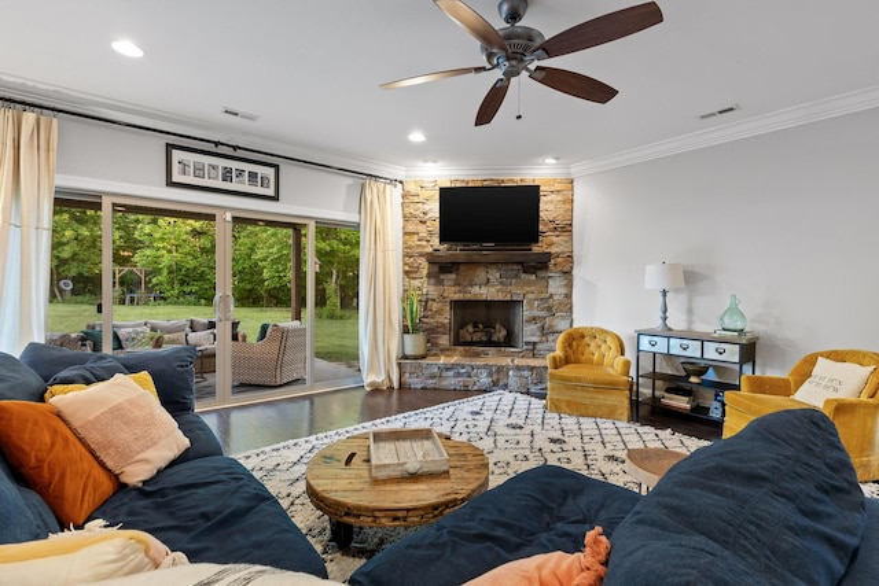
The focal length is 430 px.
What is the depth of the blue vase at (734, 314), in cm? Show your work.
Edge pixels: (733, 294), (733, 332)
Real span: about 35.7 cm
Span in pixels = 332 - 294 = 38 px
Depth = focal length * real span / span in pixels = 430 * 35.7 / 38 = 404.0 cm
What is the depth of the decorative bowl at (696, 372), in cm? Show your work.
Edge pixels: (682, 367), (710, 367)
Real span: about 26.9 cm
Span in pixels = 710 - 682 = 28 px
Depth = focal length * real span / span in pixels = 430 * 26.9 / 28 = 413.1 cm
